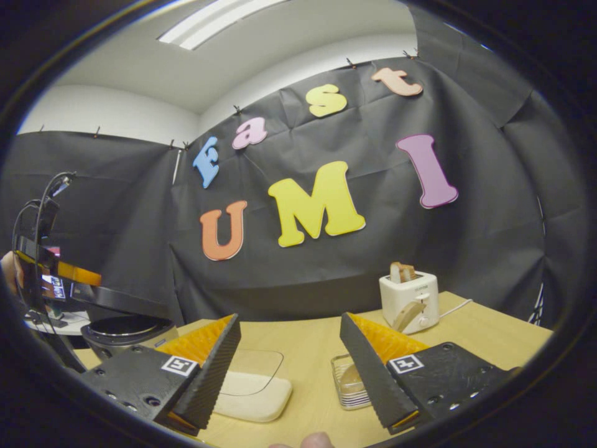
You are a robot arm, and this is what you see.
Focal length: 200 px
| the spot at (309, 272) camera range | 0.766 m. |
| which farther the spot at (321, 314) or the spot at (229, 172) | The spot at (229, 172). |
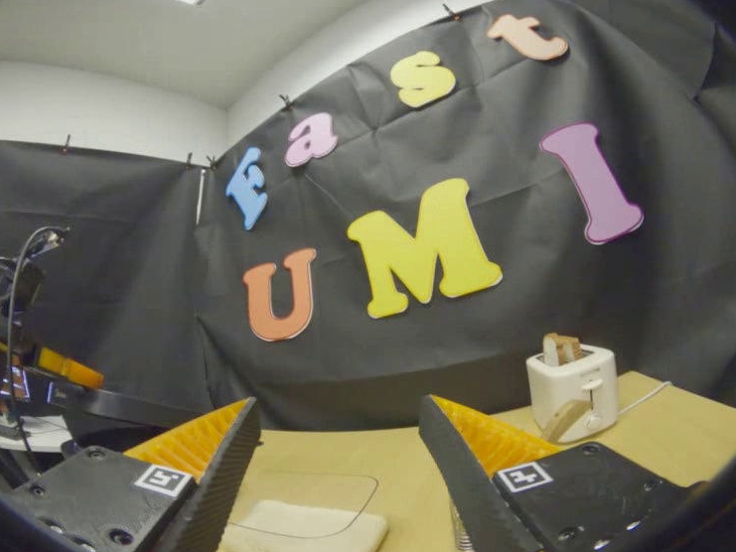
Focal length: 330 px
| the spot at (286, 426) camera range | 1.004 m. |
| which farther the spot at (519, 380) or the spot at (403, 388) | The spot at (403, 388). |
